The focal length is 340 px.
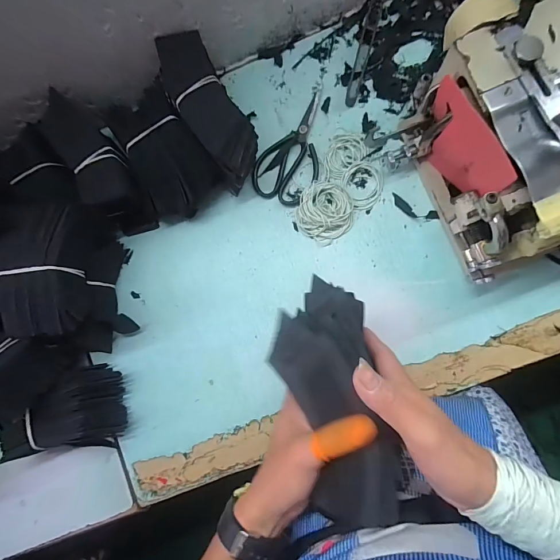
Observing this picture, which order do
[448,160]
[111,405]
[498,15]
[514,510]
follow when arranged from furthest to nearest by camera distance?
1. [111,405]
2. [448,160]
3. [498,15]
4. [514,510]

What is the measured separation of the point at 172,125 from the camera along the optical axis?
44.6 cm

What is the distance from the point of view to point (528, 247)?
1.114ft

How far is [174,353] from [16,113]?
0.376 m

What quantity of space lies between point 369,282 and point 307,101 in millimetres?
275

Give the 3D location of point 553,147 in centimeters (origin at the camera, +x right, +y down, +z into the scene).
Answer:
(25.5, -12.4, 31.5)

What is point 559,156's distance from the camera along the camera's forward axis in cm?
31.7

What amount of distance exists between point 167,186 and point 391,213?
0.299m

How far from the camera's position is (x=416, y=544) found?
0.241 metres

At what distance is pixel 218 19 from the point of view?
0.417 metres

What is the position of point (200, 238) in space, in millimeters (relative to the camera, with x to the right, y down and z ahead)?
(-115, -60, 491)

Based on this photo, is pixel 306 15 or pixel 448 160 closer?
pixel 448 160

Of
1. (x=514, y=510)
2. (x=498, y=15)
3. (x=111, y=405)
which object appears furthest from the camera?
(x=111, y=405)

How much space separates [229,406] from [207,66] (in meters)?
0.448

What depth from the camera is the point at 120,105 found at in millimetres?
463

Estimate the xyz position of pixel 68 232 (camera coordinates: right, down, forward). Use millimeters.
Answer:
(-254, -57, 406)

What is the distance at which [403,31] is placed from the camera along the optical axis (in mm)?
480

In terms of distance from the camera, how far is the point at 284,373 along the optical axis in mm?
284

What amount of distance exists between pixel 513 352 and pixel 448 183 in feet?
0.769

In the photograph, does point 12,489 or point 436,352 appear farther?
point 12,489

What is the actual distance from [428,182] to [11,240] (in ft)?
1.708

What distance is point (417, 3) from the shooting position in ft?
1.571

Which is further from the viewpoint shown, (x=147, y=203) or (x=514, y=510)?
(x=147, y=203)
